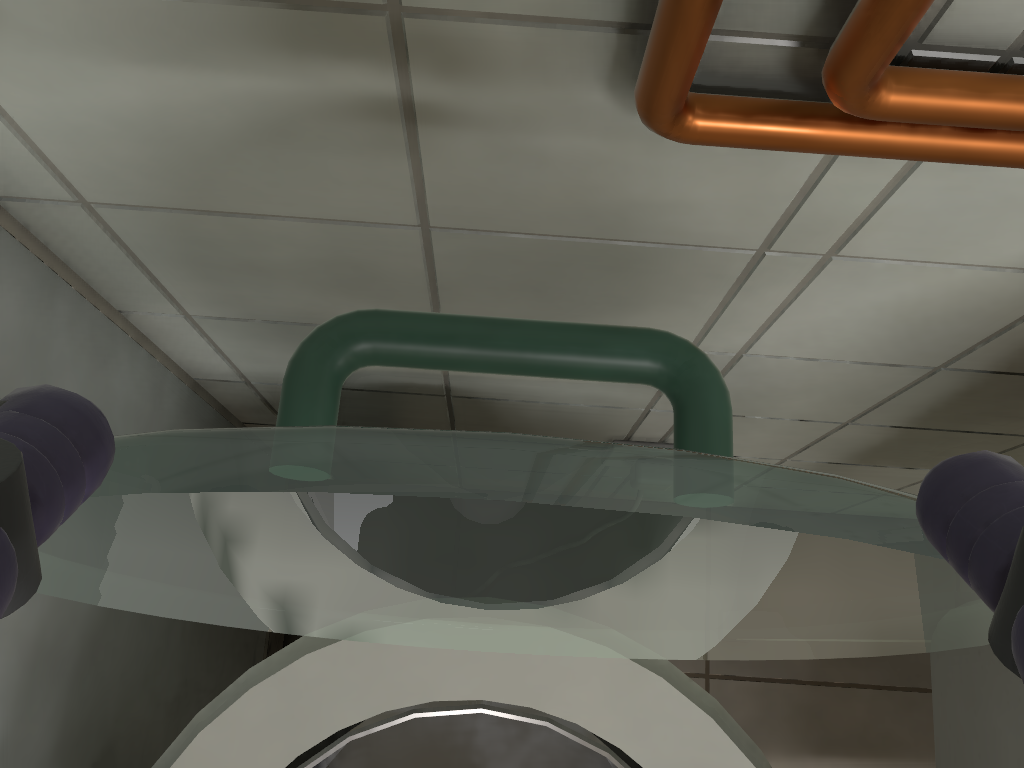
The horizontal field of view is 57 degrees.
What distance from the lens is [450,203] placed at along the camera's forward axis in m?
0.39

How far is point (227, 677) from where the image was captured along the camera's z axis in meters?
0.86

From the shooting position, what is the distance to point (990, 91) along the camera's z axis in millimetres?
268

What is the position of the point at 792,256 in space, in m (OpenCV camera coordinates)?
(0.125, -0.057, 0.423)

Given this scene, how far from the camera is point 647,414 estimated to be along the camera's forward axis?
0.73 meters

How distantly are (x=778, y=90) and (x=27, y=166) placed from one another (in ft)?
0.96

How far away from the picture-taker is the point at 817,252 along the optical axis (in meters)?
0.42

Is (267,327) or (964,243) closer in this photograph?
(964,243)

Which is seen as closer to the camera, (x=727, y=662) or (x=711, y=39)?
(x=711, y=39)

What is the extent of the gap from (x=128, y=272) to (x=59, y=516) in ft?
1.34

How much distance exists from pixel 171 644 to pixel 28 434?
0.64 m

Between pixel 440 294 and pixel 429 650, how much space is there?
181 mm

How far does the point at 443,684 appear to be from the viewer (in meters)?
0.44

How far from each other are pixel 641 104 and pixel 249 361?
435 millimetres

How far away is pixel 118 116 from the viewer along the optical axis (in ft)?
1.12

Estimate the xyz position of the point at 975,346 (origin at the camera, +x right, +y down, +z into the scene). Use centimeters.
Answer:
(25.8, -2.1, 52.8)

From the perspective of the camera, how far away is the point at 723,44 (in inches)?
10.99

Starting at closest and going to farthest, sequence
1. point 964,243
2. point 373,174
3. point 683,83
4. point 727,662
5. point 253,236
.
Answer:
point 683,83
point 373,174
point 964,243
point 253,236
point 727,662

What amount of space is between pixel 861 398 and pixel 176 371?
474 mm

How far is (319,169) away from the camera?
0.37 metres

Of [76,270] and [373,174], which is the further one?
[76,270]

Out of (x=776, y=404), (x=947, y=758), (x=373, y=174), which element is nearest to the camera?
(x=373, y=174)

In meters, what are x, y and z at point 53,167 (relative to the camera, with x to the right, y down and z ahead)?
(-0.187, -0.088, 0.387)
